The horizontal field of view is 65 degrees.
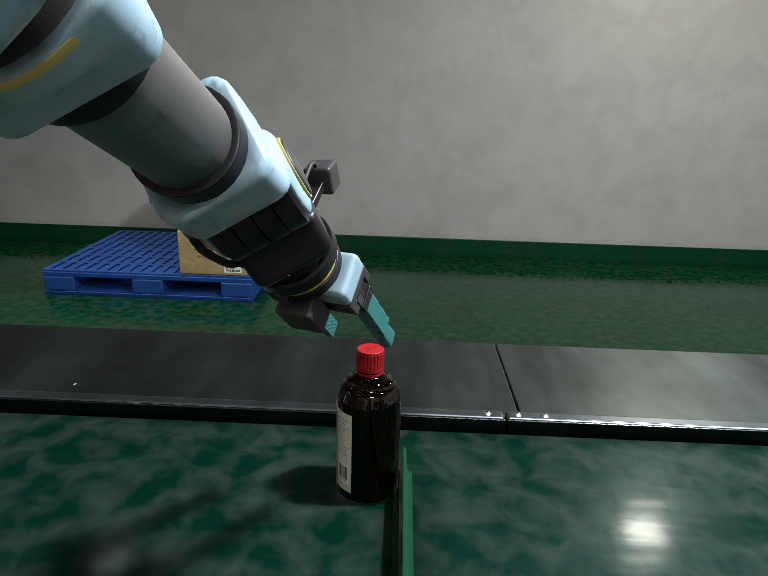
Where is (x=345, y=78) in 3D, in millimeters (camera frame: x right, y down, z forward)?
(-264, -1434, 4154)

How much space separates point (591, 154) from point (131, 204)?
10.971ft

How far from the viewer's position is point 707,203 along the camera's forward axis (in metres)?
4.337

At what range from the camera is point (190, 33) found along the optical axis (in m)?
4.097

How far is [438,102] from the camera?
4183mm

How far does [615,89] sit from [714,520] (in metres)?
3.986

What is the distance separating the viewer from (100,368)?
37.99 inches

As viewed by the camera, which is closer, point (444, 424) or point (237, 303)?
point (444, 424)

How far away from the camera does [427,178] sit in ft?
14.265

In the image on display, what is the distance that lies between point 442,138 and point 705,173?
186.9 centimetres

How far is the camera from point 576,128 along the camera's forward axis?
420.6 cm

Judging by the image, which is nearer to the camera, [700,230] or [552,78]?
[552,78]

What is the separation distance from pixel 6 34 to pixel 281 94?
14.087ft

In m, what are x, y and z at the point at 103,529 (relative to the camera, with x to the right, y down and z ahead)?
(-0.292, 0.252, 0.632)

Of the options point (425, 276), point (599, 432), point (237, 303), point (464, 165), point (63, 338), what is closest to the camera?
point (599, 432)

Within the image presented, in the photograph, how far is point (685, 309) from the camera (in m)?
3.561

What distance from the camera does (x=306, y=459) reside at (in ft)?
2.496

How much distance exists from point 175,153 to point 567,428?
0.708m

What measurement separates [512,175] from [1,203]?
3.769 meters

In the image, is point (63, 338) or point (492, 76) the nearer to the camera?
point (63, 338)

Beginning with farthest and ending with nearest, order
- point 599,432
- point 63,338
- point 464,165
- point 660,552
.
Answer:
point 464,165 > point 63,338 > point 599,432 > point 660,552

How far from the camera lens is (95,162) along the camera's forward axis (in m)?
4.392

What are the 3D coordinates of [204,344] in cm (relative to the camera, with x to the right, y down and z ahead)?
(-31.5, 9.9, 106.5)
